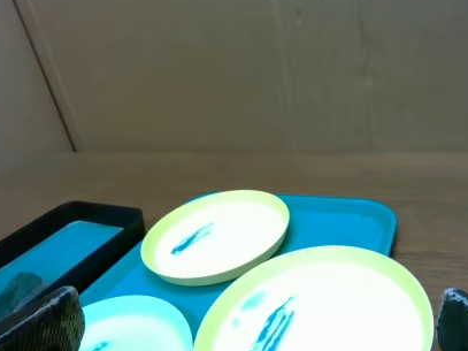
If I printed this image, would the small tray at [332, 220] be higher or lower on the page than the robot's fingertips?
higher
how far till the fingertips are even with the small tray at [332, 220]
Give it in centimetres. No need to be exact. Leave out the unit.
32
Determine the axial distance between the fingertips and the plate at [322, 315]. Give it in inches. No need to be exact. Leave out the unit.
6
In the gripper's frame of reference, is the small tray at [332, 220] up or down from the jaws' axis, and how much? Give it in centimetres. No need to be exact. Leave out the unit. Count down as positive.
+17
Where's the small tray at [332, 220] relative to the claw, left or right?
right
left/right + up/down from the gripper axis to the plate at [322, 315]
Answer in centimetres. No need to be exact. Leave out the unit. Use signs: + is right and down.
[+5, +17]
